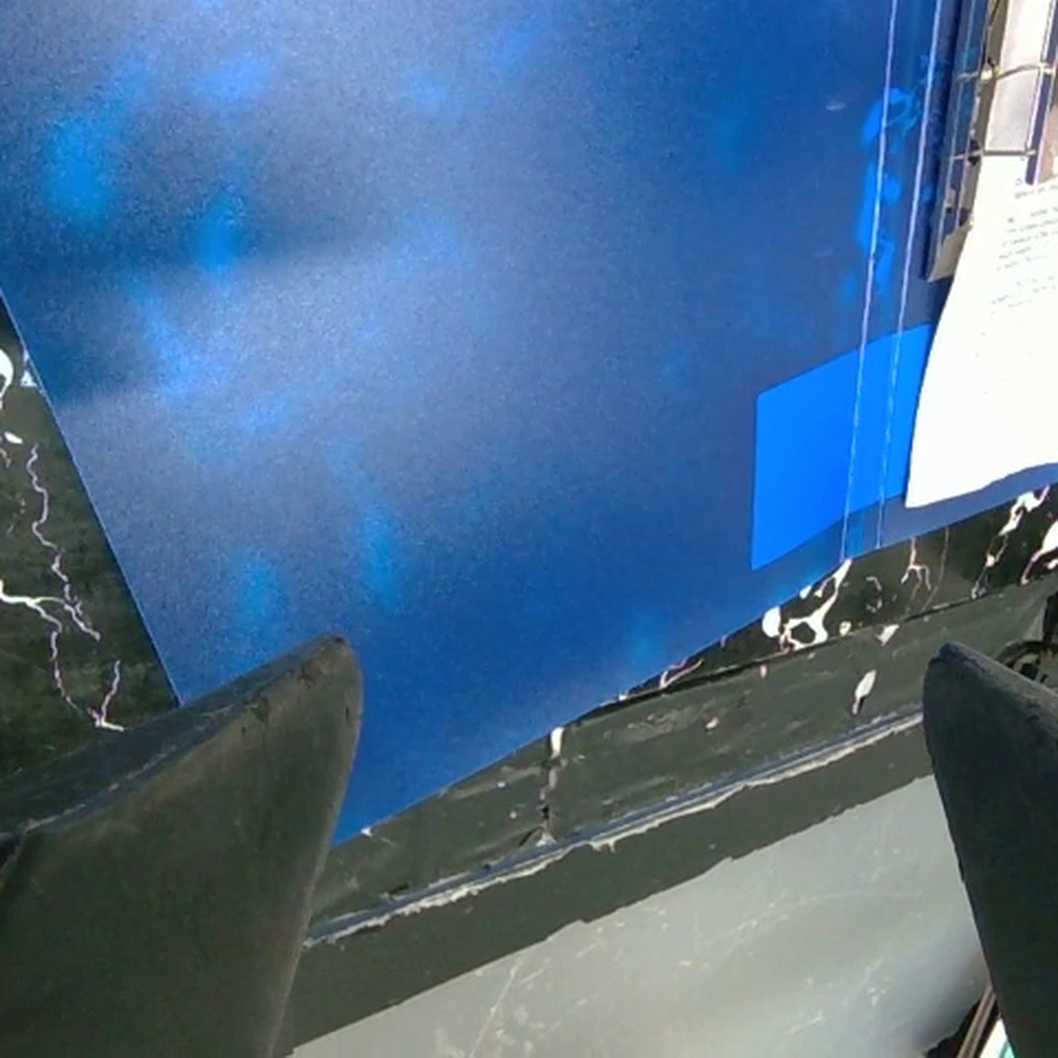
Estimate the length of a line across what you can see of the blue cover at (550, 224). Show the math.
Actual size ≈ 26.0 cm
Edge pixels: (67, 437), (937, 55)
Size in the image = √((937 - 67)² + (437 - 55)²) = 950 px
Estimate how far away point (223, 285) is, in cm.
21.2
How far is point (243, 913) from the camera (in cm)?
10.7
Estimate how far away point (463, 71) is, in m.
0.216
